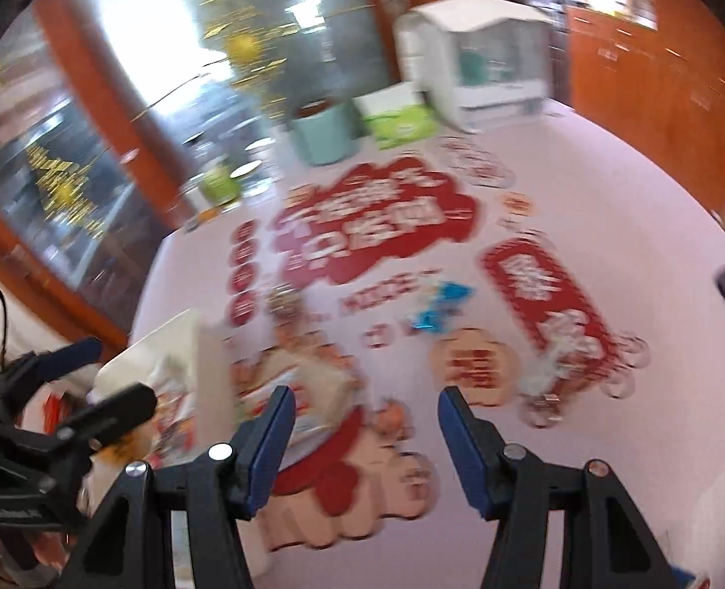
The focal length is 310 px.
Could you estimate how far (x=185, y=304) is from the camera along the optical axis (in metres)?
0.498

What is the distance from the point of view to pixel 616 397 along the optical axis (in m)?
0.215

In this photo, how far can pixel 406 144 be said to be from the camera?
592mm

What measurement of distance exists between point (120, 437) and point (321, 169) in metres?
0.638

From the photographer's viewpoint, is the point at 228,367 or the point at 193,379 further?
the point at 228,367

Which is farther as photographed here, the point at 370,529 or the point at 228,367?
the point at 228,367

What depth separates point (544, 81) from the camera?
45.3 centimetres

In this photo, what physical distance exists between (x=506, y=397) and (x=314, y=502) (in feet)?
0.713

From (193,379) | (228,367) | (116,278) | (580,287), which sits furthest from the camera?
(116,278)

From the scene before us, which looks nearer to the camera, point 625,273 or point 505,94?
point 625,273

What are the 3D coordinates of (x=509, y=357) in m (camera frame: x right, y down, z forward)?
(0.151, 0.064, 0.282)

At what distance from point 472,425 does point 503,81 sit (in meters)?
0.650

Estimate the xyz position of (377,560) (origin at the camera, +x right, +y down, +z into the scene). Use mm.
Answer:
(13, 242, 200)

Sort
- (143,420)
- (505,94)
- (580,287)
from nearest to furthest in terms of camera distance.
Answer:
(143,420) → (580,287) → (505,94)

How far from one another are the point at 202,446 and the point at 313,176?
1.827 ft

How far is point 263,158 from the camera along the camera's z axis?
61.0 cm

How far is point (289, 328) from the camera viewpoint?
1.275ft

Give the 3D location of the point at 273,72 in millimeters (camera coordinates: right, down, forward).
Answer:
(-200, -500, 527)

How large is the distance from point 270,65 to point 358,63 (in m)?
0.202

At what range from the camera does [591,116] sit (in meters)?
1.404

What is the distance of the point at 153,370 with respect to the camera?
35.4cm

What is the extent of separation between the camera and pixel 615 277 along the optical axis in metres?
0.287

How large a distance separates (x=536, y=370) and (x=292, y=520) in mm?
293
